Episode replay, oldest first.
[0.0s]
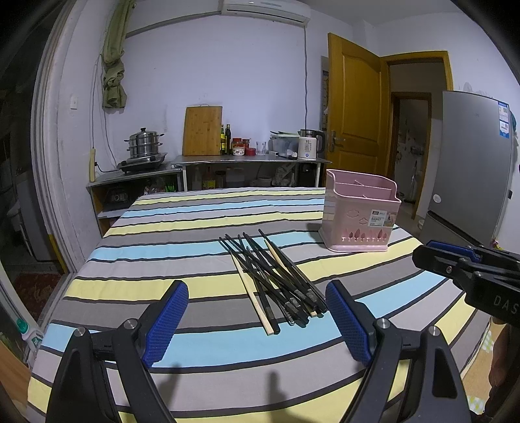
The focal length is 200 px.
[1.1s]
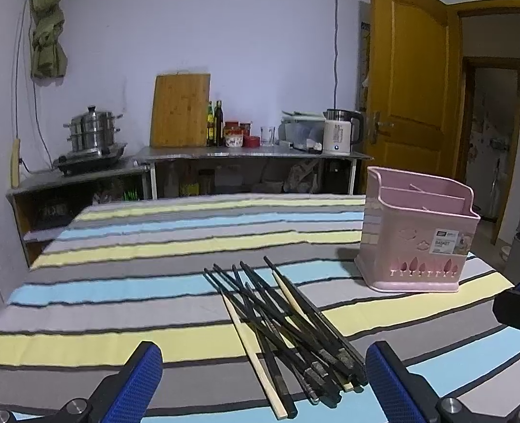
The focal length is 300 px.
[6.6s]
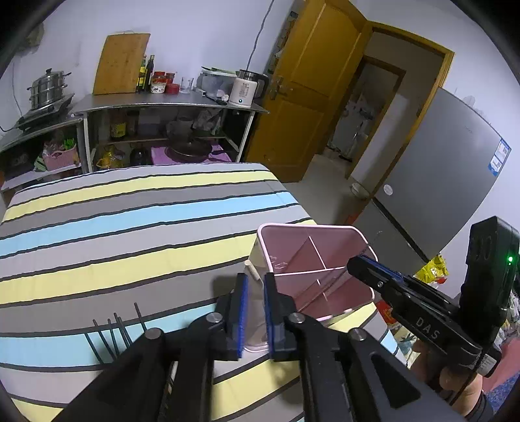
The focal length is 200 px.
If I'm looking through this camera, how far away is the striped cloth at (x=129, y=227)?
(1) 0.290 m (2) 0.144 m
1
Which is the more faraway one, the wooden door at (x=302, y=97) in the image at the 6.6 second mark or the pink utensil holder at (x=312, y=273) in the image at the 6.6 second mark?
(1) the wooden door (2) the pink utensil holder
1
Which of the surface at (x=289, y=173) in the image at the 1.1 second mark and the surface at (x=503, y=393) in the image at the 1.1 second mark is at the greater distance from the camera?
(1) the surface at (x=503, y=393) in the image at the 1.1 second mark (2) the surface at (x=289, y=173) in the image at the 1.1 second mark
2
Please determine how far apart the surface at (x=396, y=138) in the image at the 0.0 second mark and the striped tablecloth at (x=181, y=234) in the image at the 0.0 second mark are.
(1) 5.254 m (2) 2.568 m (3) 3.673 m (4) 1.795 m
3
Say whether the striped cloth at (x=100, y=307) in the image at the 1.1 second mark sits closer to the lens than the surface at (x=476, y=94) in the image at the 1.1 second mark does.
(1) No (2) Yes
2
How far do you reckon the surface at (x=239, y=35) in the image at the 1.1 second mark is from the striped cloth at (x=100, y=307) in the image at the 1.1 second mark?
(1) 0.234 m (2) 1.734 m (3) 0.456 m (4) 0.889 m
2
